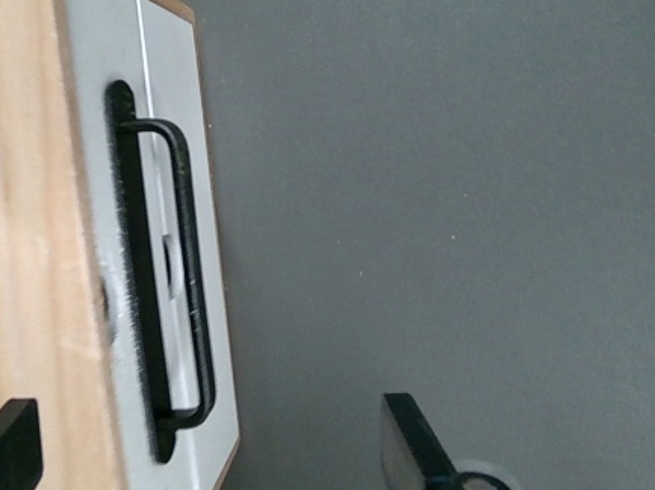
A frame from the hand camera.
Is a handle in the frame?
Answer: yes
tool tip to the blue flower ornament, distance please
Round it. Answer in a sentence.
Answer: I can't see the blue flower ornament here.
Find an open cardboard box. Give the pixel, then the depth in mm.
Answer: I can't spot any open cardboard box.
